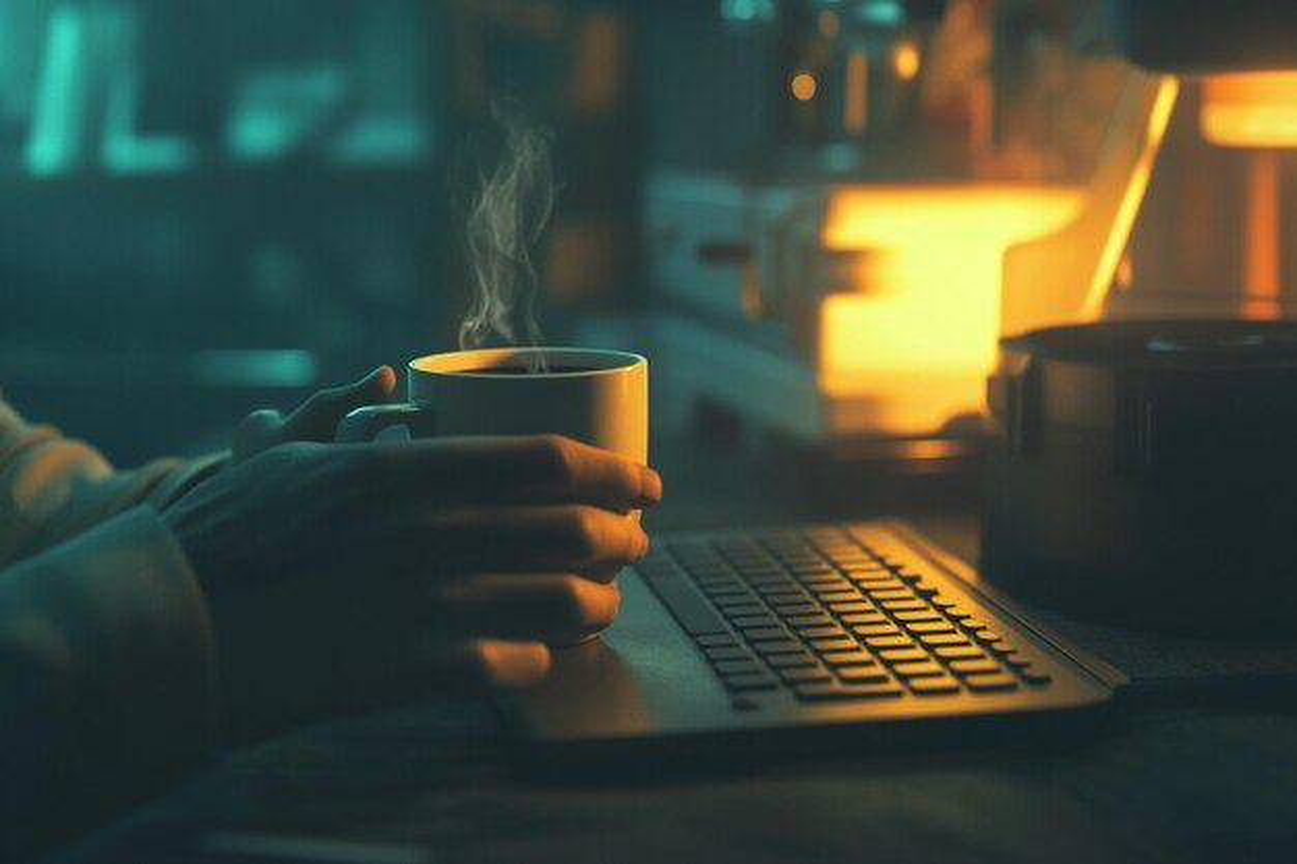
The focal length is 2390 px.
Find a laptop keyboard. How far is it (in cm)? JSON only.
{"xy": [831, 620], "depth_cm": 92.0}
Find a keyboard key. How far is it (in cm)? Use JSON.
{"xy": [846, 690], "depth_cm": 83.8}
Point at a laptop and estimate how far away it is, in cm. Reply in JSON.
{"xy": [802, 657], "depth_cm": 87.0}
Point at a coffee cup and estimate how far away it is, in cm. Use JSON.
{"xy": [521, 398], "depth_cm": 89.1}
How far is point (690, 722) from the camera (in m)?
0.816
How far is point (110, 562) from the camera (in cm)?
81.7
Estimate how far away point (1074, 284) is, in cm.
119.5
